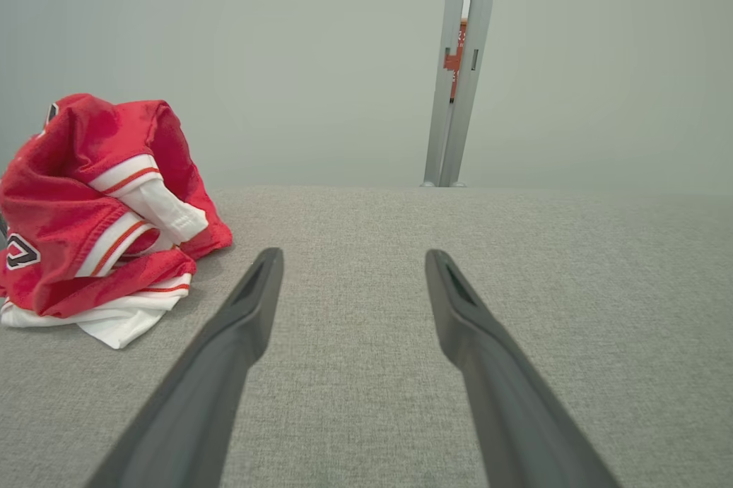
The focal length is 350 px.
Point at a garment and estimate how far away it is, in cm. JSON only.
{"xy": [109, 212], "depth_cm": 22.2}
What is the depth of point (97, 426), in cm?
18.5
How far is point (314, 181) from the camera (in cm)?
75.6
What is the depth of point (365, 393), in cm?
19.7
